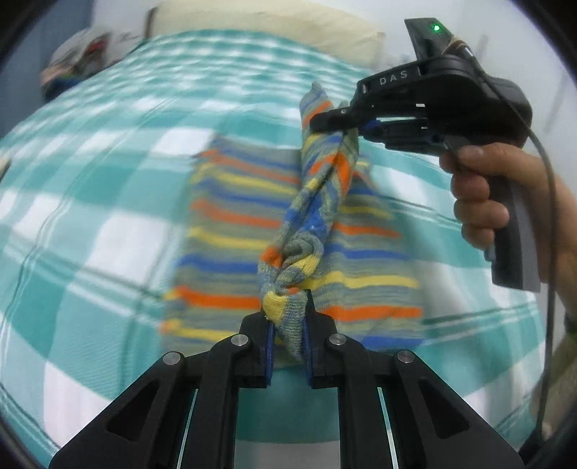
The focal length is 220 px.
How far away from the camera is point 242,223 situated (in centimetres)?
21.2

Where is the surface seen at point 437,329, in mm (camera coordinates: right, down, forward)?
(169, 100, 189)

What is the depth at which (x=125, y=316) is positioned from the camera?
0.464 ft

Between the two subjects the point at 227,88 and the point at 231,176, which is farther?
the point at 227,88

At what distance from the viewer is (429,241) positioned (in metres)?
0.28

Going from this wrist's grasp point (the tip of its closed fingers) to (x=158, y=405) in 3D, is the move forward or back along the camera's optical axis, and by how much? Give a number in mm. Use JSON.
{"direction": "back", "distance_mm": 87}

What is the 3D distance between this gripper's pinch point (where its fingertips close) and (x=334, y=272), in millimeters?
58

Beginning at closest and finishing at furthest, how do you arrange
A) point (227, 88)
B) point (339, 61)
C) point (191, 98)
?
point (191, 98)
point (227, 88)
point (339, 61)

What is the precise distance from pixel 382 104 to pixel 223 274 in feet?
0.64

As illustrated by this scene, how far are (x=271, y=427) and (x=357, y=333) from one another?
3.70 inches

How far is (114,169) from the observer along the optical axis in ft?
0.77

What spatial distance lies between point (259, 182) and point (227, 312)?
0.16m

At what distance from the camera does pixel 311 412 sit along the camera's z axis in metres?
0.13

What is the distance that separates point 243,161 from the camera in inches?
10.92

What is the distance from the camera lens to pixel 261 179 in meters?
0.26

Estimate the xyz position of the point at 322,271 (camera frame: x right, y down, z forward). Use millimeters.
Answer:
(30, 26, 174)

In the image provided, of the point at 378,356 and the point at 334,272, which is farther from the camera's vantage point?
the point at 334,272

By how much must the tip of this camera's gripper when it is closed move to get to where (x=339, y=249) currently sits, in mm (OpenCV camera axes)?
(48, -26, 62)

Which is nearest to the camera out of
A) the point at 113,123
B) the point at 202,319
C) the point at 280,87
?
the point at 202,319

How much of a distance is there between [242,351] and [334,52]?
1655 mm

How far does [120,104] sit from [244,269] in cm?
58.0

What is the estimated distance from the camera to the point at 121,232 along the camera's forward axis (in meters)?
0.19

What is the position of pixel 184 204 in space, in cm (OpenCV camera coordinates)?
(-11.0, -3.8, 22.5)

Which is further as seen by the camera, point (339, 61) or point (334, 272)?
point (339, 61)

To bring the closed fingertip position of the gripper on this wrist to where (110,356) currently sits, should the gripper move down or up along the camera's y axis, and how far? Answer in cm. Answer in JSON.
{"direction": "down", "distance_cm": 5.7}

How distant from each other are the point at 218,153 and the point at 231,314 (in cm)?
22.5

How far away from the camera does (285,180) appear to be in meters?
0.26
